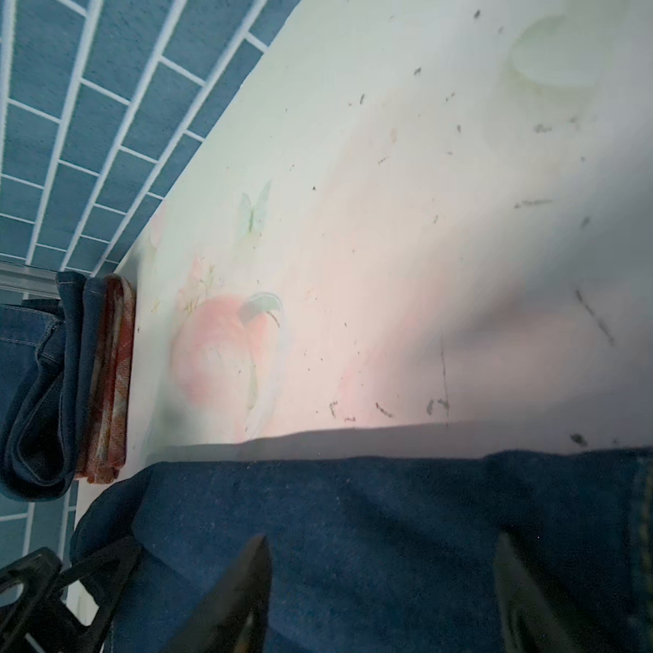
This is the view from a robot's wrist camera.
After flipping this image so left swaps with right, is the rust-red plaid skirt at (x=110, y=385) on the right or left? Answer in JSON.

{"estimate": "right"}

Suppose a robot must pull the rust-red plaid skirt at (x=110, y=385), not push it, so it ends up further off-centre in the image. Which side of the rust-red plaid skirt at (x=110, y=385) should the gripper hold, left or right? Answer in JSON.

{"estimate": "left"}

